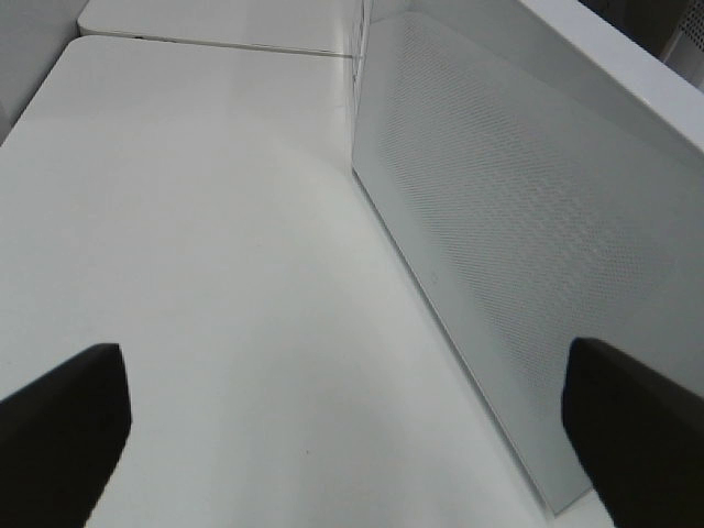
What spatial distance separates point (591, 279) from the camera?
0.27 meters

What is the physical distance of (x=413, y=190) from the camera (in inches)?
17.22

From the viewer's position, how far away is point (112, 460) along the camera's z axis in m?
0.11

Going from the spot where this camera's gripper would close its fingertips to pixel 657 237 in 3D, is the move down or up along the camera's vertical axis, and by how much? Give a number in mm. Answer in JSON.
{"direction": "up", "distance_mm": 33}

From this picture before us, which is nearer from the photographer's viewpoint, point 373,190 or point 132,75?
point 373,190

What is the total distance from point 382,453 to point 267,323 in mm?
132

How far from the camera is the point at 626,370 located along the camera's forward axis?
0.332 ft

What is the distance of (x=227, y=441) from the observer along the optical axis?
36.5cm

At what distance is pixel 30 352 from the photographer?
1.300ft

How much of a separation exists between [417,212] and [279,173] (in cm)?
17.7

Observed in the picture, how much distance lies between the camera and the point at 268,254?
47.9 cm

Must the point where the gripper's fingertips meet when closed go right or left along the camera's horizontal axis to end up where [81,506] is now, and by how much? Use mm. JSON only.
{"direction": "left", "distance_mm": 50}

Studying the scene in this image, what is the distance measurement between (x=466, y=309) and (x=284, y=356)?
0.14 metres

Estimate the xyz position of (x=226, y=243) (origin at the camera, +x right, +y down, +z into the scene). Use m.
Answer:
(-0.110, 0.003, 0.483)

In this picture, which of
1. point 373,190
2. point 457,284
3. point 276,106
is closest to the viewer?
point 457,284

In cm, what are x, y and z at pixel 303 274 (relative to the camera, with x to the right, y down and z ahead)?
(-4.0, 3.0, 46.7)

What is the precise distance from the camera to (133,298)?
43.6 centimetres

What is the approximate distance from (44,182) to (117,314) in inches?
7.07

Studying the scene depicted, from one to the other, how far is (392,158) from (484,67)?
0.16 meters

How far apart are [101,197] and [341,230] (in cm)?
22.5

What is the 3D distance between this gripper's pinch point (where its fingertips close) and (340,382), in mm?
290

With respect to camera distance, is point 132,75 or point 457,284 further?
point 132,75

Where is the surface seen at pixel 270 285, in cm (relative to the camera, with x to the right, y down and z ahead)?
(-6.7, 3.8, 45.6)

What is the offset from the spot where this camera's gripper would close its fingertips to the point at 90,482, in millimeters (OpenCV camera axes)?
(-49, 14, -17)

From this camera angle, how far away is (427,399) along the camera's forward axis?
39.7 centimetres

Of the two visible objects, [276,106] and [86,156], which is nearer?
[86,156]

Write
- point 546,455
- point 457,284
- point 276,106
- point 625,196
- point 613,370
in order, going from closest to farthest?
point 613,370 < point 625,196 < point 546,455 < point 457,284 < point 276,106
